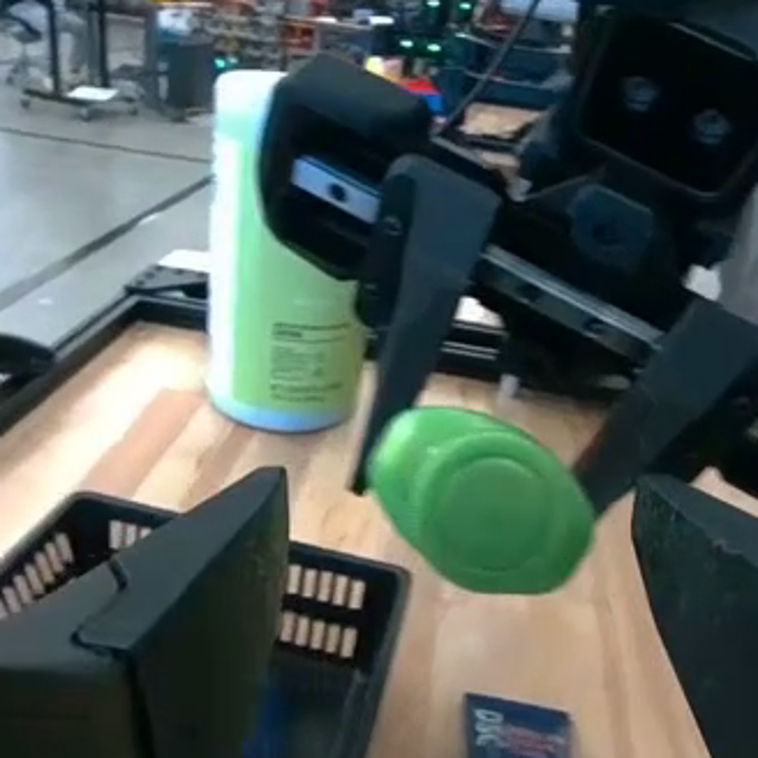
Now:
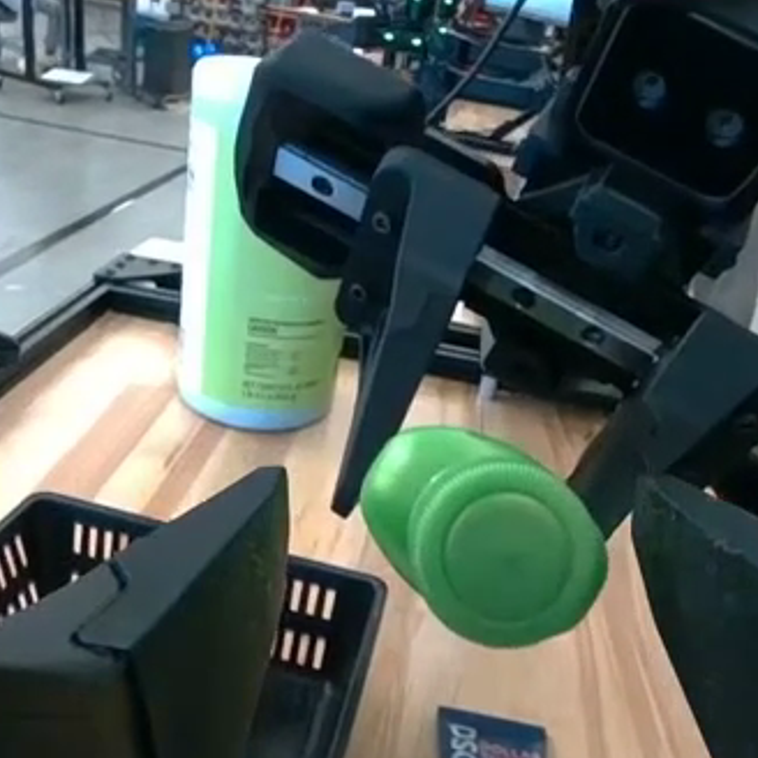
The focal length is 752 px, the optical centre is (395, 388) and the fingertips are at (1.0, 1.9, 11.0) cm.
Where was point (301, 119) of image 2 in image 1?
[317, 131]
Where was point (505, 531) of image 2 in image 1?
[490, 491]
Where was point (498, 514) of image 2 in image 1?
[484, 475]
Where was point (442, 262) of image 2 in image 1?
[448, 260]
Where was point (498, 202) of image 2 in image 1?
[500, 203]
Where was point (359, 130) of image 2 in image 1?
[370, 140]
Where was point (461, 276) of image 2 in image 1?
[466, 272]
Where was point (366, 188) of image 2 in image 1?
[378, 194]
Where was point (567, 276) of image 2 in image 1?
[569, 271]
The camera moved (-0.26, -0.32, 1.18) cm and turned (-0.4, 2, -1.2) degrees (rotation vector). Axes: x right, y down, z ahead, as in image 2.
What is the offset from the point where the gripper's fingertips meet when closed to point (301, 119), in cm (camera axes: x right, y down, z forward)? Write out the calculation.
Same point in image 1: (317, 131)
Lens distortion: small
Without the rotation = (317, 131) rotated by (0.4, -2, 1.2) degrees = (296, 122)
Shift in x = 296 - 301 = -5 px, too small to triangulate
Depth ~ 19.4 cm
Right of the camera = (x - centre x) * depth / focal length = (301 - 395) * 19.4 / 752 = -2.4 cm
Down from the camera = (y - centre y) * depth / focal length = (119 - 388) * 19.4 / 752 = -6.9 cm
From the fingertips = (right, down, depth) - fingertips = (-2.4, -6.9, 19.4) - (1.0, 1.9, 11.0) = (-3.4, -8.8, 8.4) cm
Between the fingers? no
